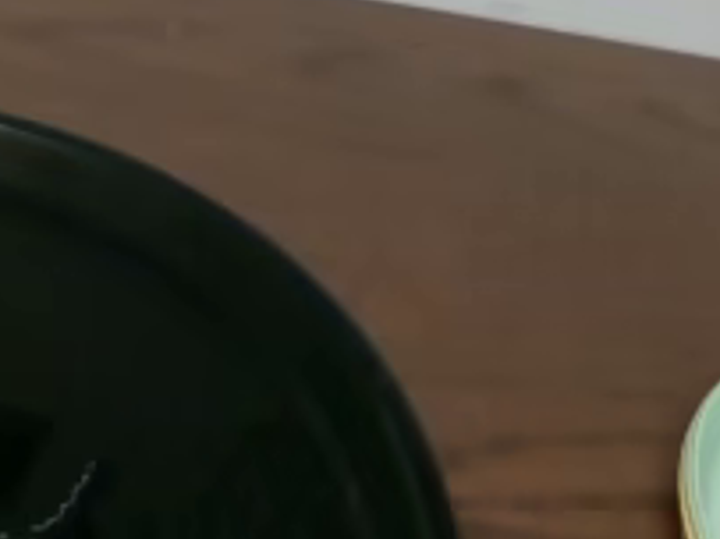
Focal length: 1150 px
Q: Which of the point at (250, 480) and the point at (221, 186) is at the greater distance from the camera?
A: the point at (221, 186)
Q: The point at (668, 455) from the point at (250, 480), distance?
A: approximately 133mm
Q: How far from the camera would you say the point at (661, 452) is?
A: approximately 376mm
Q: Please tell me the depth of the point at (37, 200) as seen from the camera.
A: approximately 395mm
Q: In terms of distance to the camera, which is greater: the point at (537, 26) or the point at (668, 455)?
A: the point at (537, 26)
Q: Where along the depth axis is the point at (459, 381), counting from the camera?
A: approximately 382mm
Q: What distance is there between the point at (459, 381) and the point at (221, 186)?
A: approximately 123mm
